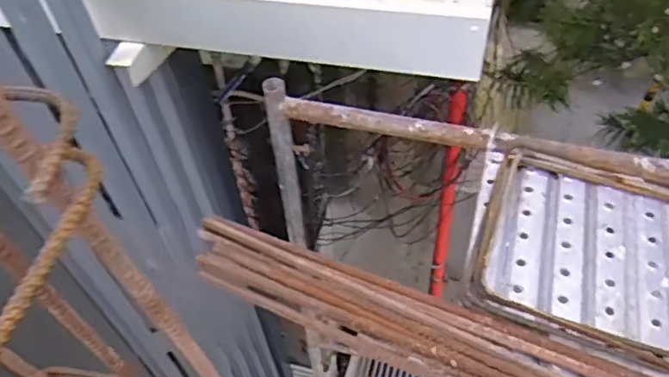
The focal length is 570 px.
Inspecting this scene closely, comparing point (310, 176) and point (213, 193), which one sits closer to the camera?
point (213, 193)

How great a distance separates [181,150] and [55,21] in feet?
2.168

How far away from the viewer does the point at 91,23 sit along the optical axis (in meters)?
1.262

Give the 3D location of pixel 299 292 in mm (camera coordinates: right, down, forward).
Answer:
(-53, 158, 867)

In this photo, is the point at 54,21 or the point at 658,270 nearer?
the point at 658,270

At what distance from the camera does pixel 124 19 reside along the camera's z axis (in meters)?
1.301

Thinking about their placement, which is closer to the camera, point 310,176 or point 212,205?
point 212,205

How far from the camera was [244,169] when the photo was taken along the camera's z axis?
2.226 meters

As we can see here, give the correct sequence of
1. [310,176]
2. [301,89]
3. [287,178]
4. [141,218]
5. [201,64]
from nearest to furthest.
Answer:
[287,178] < [141,218] < [201,64] < [301,89] < [310,176]

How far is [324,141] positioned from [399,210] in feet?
1.484

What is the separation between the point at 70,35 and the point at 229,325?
1647 mm

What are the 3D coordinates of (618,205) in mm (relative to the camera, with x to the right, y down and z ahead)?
(495, 30, 972)

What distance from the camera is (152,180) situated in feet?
5.448

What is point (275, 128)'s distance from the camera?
1229 millimetres

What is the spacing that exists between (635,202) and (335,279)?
54.2 cm

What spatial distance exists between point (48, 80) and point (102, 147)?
26.3 centimetres

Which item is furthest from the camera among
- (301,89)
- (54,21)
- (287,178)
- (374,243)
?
(374,243)

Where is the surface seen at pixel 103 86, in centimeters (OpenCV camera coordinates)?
(-53.8, -23.7, 136.0)

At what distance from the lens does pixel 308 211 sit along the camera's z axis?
269.5cm

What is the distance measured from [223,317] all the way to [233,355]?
25.5 cm

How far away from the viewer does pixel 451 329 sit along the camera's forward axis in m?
0.828

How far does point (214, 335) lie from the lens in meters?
2.334

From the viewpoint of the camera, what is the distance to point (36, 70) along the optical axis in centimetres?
116.0
